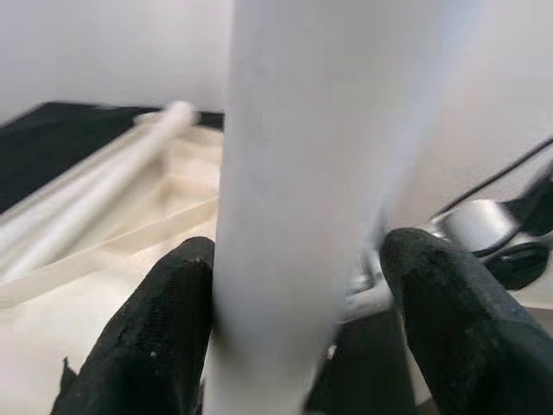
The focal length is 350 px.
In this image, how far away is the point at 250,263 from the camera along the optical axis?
0.233ft

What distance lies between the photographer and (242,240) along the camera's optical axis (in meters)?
0.070

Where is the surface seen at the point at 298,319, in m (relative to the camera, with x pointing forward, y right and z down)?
(0.077, 0.004, 0.023)

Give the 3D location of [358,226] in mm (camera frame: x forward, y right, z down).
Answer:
(70, 15, 3)

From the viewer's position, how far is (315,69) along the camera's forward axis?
61 millimetres

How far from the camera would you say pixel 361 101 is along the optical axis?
62 mm

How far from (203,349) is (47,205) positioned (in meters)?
0.506

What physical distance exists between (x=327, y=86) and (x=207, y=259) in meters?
0.046

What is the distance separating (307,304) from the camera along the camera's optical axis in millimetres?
75

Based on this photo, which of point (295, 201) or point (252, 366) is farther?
point (252, 366)

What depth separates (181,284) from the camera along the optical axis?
0.071 metres

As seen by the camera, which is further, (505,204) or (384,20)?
(505,204)

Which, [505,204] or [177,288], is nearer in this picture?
[177,288]

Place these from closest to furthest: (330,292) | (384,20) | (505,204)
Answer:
(384,20) → (330,292) → (505,204)

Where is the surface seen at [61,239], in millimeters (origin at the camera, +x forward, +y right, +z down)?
(378, -244, 29)

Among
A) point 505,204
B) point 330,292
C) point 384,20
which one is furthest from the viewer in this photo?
point 505,204

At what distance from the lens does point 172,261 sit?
77mm

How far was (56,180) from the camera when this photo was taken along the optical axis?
0.524 metres

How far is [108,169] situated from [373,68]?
0.549 meters

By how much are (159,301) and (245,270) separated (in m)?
0.018

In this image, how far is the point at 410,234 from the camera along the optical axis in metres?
0.088

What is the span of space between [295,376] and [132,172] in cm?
46.4
